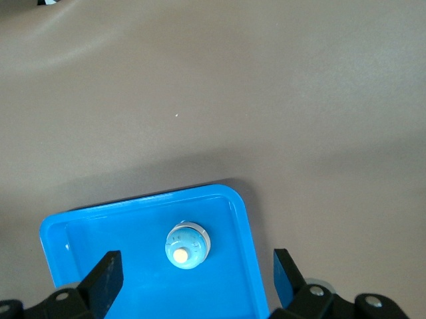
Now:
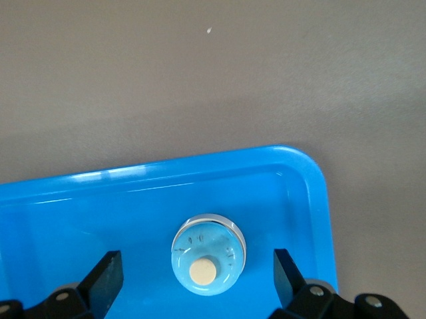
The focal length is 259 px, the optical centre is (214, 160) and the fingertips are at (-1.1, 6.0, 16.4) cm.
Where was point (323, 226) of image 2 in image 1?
[245, 229]
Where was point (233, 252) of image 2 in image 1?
[199, 244]
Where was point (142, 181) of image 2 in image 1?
[147, 206]
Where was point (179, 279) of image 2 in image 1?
[169, 260]
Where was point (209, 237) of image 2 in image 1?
[184, 236]
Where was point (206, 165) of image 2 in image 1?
[179, 197]
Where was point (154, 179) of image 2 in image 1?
[153, 205]
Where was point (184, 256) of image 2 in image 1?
[171, 247]
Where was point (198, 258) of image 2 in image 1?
[177, 248]
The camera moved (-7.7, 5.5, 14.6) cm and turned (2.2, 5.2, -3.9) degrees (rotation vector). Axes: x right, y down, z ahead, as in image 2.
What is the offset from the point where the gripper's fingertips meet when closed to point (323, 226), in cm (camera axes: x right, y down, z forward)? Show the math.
Match in image 1: (245, 229)
Lens distortion: small
Without the rotation = (245, 229) rotated by (-2.2, -5.2, 3.9) degrees = (216, 240)
Disparity in x = 216 - 323 = -107 px
Pixels from centre = 216 - 214 = 2 px
Depth = (focal length * move right - pixels from centre * move ahead) / disparity = (259 * (-7.7) - 2 * 14.6) / (-107) = (-1994.3 - 29.2) / (-107) = -2023.5 / (-107) = 18.9 cm
Right of the camera = (x - centre x) * depth / focal length = (323 - 214) * 18.9 / 259 = 8.0 cm
Down from the camera = (y - centre y) * depth / focal length = (226 - 160) * 18.9 / 259 = 4.8 cm
From the fingertips = (right, down, depth) - fingertips = (8.0, 4.8, 18.9) - (-1.1, 6.0, 16.4) = (9.1, -1.2, 2.5) cm
Between the fingers? no
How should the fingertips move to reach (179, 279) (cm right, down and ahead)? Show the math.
Match in image 1: (169, 260)
Lens distortion: small
Without the rotation = (169, 260) rotated by (-2.2, -5.2, 3.9) degrees = (136, 270)
Disparity in x = 136 - 179 = -43 px
Pixels from centre = 136 - 214 = -78 px
Depth = (focal length * move right - pixels from centre * move ahead) / disparity = (259 * (-7.7) - (-78) * 14.6) / (-43) = (-1994.3 - (-1138.8)) / (-43) = -855.5 / (-43) = 19.9 cm
Right of the camera = (x - centre x) * depth / focal length = (179 - 214) * 19.9 / 259 = -2.7 cm
Down from the camera = (y - centre y) * depth / focal length = (279 - 160) * 19.9 / 259 = 9.1 cm
From the fingertips = (right, down, depth) - fingertips = (-2.7, 9.1, 19.9) - (-1.1, 6.0, 16.4) = (-1.6, 3.1, 3.5) cm
Between the fingers? no
